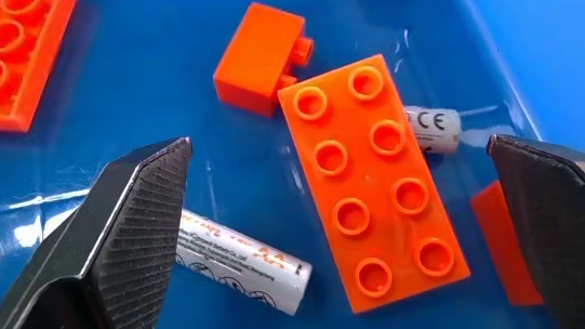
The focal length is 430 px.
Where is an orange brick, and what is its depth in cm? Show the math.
Location: (374, 180)
Endpoints: (332, 71), (412, 295)
Apparent span = √((412 - 332)² + (295 - 71)²) = 238 px
Physical span ≈ 5.9 cm
Depth = focal length · physical span / apparent span = 430 · 5.9 / 238 = 10.7 cm
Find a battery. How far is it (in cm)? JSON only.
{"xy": [244, 263], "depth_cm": 10.4}
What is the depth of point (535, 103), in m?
0.124
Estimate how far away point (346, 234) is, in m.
0.102
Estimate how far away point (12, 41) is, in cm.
13.7
